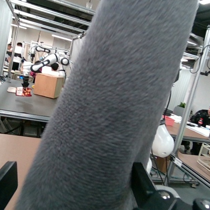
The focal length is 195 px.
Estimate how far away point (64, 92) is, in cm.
12.0
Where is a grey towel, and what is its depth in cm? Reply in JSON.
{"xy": [121, 95], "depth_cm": 11.3}
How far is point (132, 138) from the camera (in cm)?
12.0
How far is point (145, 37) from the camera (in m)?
0.112
